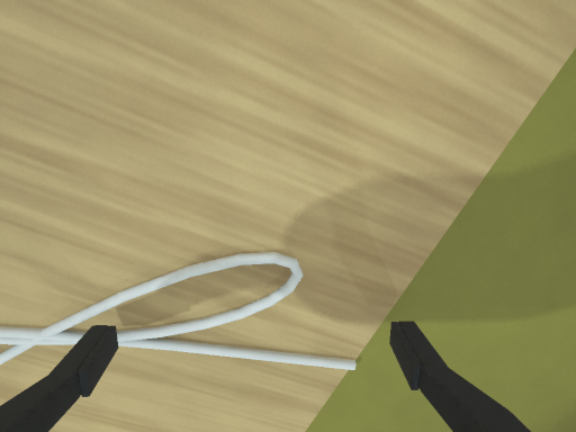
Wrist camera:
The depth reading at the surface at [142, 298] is 15.7 centimetres.
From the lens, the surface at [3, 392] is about 17.7 centimetres away.
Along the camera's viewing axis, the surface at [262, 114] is 12.7 centimetres out.
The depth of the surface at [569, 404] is 19.3 centimetres.
